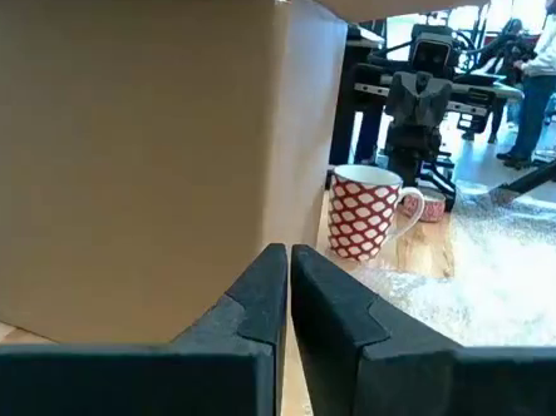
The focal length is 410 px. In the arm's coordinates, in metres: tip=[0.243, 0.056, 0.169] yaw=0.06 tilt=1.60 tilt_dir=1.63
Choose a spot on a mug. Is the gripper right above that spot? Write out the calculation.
Mug: at (368, 194)
Where the gripper would land: below the image
Offset right in the image ≈ 0.116 m
Offset up in the image ≈ 0.322 m
Image right, in the arm's axes = (cos(yaw), sin(yaw)) = (cos(0.06), sin(0.06)) = (0.998, 0.060)
Image up, in the arm's axes = (-sin(yaw), cos(yaw)) = (-0.060, 0.998)
Move = offset right × image right + offset up × image up = 0.116 × (0.998, 0.060) + 0.322 × (-0.060, 0.998) = (0.096, 0.328) m
New position = tip + move = (0.243, 0.056) + (0.096, 0.328) = (0.339, 0.384) m
Length of the move = √(0.096² + 0.328²) = 0.342 m
Lined up (within 0.02 m)? 0.342 ≥ 0.02, so no
